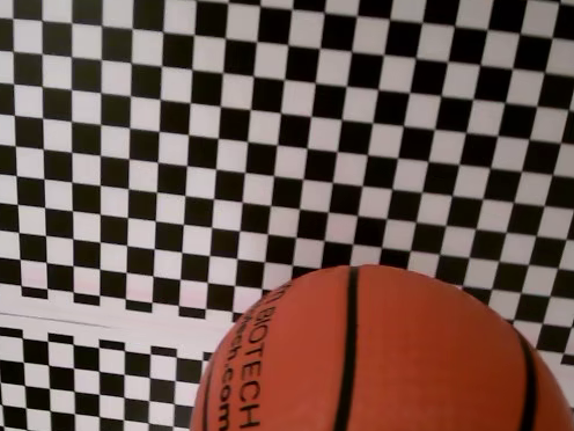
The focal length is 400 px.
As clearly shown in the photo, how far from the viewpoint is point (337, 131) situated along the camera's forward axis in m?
0.090

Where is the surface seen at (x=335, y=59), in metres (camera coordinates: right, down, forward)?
(0.010, -0.033, 0.088)

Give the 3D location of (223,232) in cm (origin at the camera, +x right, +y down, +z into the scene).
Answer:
(-1.5, 0.4, 9.5)

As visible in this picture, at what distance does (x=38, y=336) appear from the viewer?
0.335 feet

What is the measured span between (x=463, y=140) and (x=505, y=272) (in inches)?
1.30

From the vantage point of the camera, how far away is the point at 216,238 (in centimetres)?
9.5

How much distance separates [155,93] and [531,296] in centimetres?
9.9

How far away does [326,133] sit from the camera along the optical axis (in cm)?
9.1

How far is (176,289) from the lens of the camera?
98 millimetres

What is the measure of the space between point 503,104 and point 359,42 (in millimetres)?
34

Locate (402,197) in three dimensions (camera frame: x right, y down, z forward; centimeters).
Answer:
(2.6, -0.4, 9.3)

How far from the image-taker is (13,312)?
0.102m

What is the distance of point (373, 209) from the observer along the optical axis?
9.4 centimetres

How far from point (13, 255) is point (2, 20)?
0.054 m

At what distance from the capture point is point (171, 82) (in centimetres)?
8.9

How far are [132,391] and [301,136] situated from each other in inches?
3.13

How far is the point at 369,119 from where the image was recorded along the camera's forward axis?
90 millimetres

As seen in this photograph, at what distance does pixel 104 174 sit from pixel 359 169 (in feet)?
0.193
